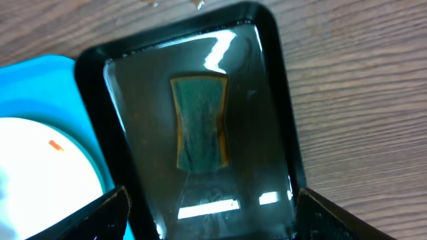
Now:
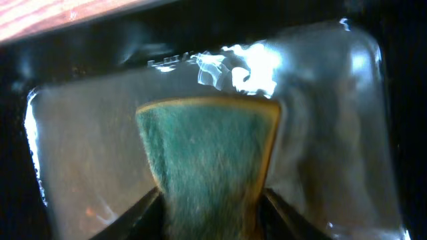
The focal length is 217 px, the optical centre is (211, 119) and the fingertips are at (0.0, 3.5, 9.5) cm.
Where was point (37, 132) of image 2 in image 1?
[110, 83]
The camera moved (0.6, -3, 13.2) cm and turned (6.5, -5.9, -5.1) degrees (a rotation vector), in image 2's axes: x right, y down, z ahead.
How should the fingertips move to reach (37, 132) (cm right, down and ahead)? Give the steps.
In image 1: (110, 83)
Lens distortion: small
Corrected for the turn = (110, 83) rotated by (-6.5, 5.9, 5.1) degrees = (139, 101)
Shift in x = 139 − 37 = 102 px
Pixels from centre = 139 − 211 = -72 px
Depth = (focal length × move right − pixels from centre × move ahead) / shift = (217 × 0.6 − (-72) × 13.2) / 102 = (130.2 − (-950.4)) / 102 = 1080.6 / 102 = 10.6 cm
Right of the camera = (x − centre x) × depth / focal length = (37 − 211) × 10.6 / 217 = -8.5 cm
Down from the camera = (y − centre y) × depth / focal length = (132 − 119) × 10.6 / 217 = 0.6 cm
From the fingertips = (right, down, depth) − fingertips = (-8.5, 0.6, 10.6) − (0.0, 3.5, 9.5) = (-8.5, -2.9, 1.1) cm
Would the fingertips close on that exact spot? no
